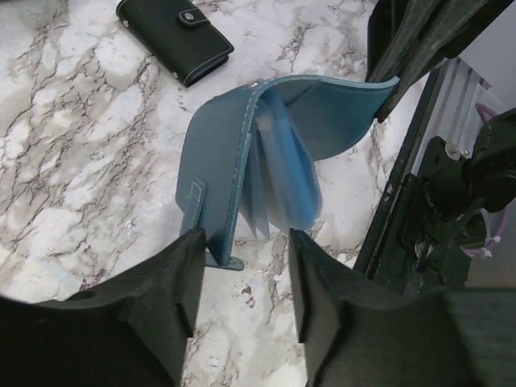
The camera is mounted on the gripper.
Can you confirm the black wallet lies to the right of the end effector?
no
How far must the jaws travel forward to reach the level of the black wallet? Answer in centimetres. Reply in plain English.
Measured along the approach axis, the fingertips are short of the black wallet by 26.4 centimeters.
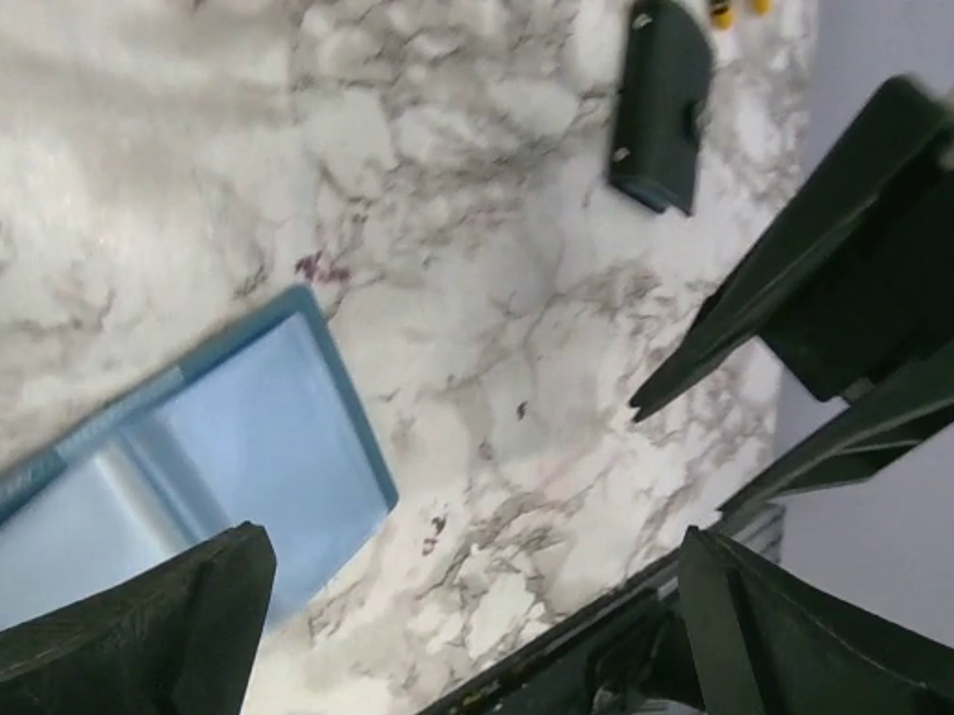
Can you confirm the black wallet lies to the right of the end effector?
yes
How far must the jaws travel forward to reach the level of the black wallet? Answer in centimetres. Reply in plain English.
Measured along the approach axis, the fingertips are short of the black wallet by 35.0 centimeters.
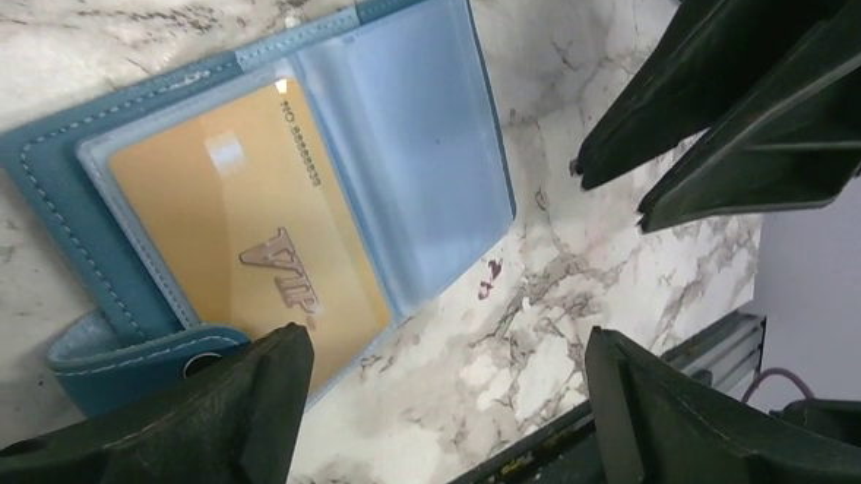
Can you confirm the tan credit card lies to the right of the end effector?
no
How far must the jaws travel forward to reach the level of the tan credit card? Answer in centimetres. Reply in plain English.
Measured along the approach axis, the fingertips are short of the tan credit card by 2.7 centimeters.
